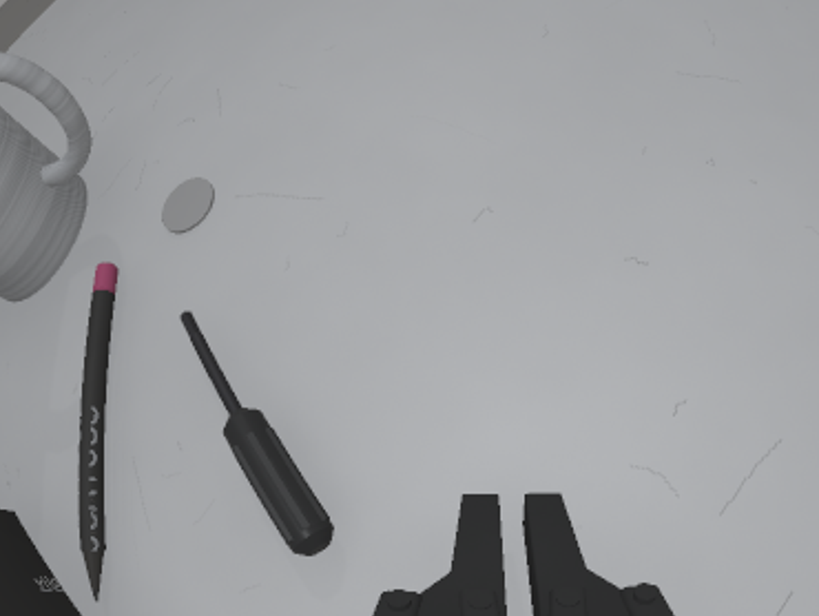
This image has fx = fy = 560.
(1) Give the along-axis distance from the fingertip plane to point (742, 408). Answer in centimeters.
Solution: 1.6 cm
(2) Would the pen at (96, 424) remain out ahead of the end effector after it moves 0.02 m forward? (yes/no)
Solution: yes
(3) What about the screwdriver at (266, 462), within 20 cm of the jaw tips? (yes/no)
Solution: yes
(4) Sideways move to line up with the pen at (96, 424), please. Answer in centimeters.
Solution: 13.7 cm to the left
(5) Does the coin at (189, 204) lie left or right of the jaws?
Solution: left
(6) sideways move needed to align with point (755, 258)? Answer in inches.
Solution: 3.0 in to the right
